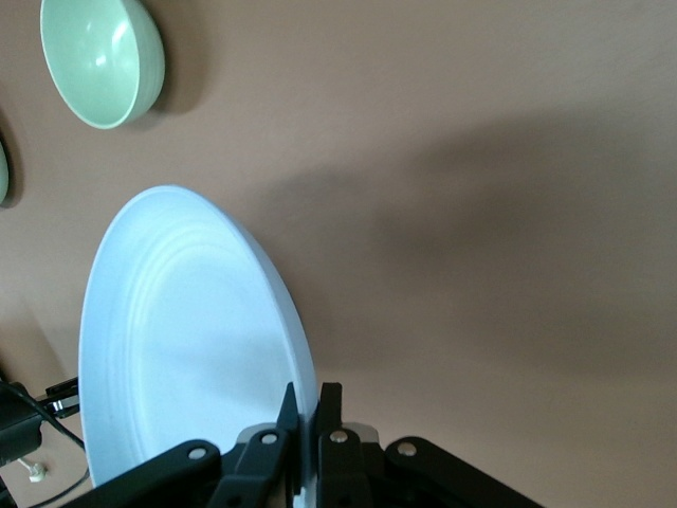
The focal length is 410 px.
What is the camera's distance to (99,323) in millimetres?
243

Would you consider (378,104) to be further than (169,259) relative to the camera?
Yes

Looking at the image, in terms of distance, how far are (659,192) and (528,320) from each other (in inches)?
4.94

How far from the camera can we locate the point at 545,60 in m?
0.27

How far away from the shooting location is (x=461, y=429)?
0.39 metres

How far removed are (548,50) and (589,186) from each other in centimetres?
9.4

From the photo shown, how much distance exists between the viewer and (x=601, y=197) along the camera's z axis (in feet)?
0.90

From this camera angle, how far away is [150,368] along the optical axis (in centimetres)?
23.7

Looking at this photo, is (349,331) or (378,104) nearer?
(378,104)

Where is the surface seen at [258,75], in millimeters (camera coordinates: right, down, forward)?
(-74, -162, 366)

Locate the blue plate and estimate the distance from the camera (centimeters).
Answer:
(181, 339), 22.7 centimeters

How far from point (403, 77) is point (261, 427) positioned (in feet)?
0.89

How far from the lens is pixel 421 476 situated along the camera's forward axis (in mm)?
98

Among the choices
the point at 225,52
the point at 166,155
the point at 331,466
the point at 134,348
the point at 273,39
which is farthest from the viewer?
the point at 166,155

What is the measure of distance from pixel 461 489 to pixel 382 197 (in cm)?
27.7

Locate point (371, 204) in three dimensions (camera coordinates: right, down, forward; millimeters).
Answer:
(27, -44, 357)

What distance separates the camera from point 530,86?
27.3 cm

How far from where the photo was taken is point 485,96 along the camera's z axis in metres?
0.29
